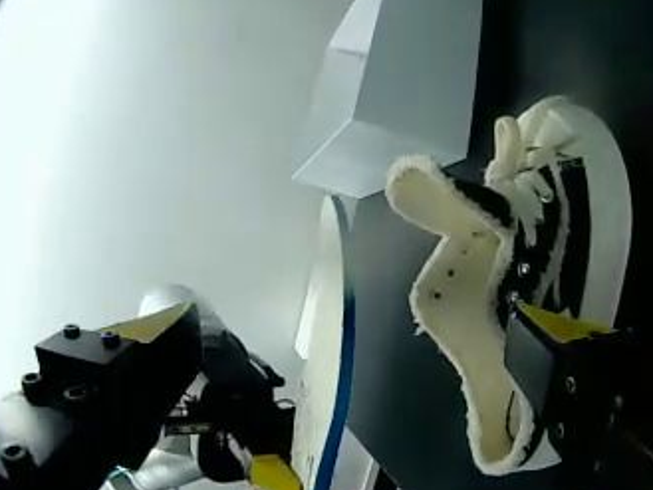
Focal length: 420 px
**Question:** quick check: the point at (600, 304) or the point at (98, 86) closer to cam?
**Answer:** The point at (600, 304).

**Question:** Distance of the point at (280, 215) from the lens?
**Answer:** 5.4 ft.

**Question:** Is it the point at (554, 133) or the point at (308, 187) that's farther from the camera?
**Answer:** The point at (308, 187).

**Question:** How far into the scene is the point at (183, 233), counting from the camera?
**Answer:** 5.1 ft.

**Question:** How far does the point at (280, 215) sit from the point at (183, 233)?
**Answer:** 1.3 ft.

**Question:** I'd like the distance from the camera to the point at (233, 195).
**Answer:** 5.2 ft.

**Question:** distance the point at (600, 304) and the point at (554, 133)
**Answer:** 0.4 ft.

